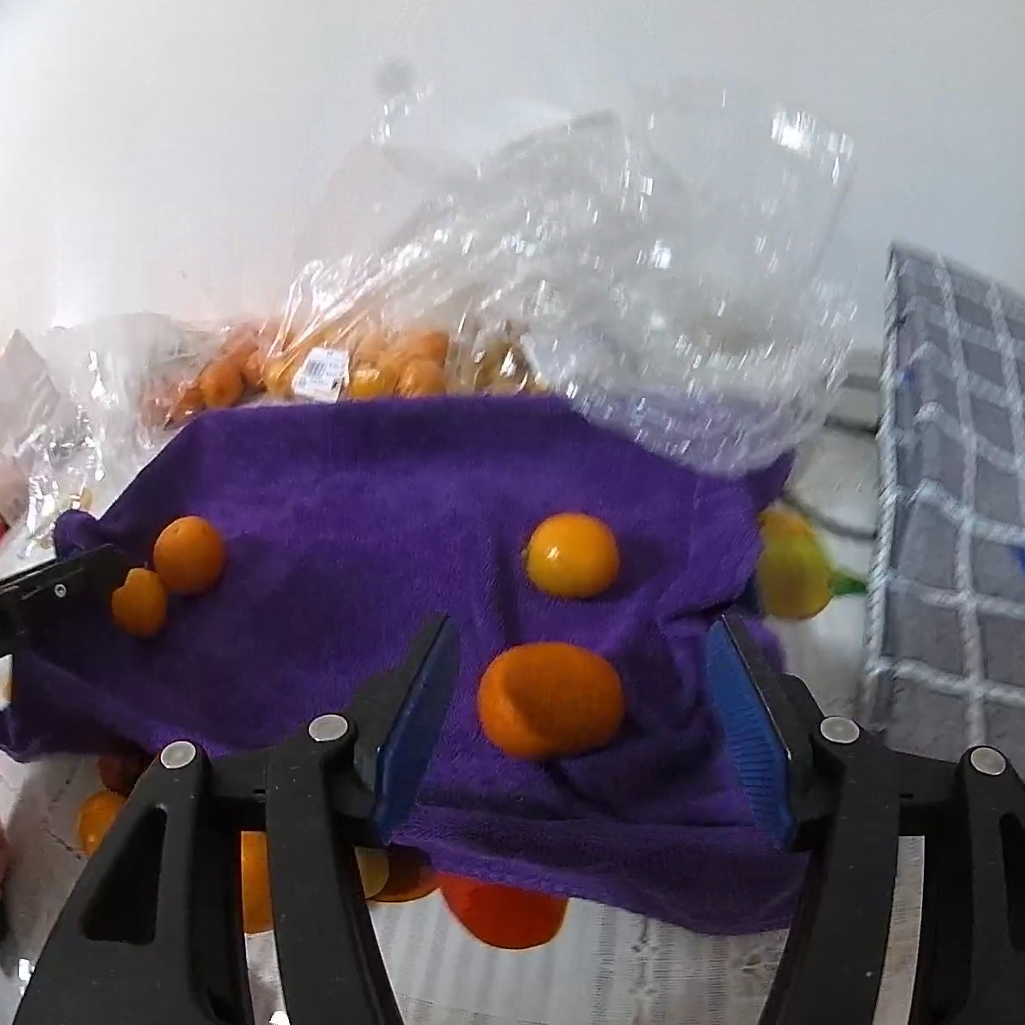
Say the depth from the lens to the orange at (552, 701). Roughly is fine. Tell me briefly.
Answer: 13 centimeters or so.
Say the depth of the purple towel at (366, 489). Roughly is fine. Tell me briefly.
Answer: 27 centimeters or so.
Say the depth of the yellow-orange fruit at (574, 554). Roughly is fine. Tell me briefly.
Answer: 19 centimeters or so.
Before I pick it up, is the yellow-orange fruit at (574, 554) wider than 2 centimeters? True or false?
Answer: true
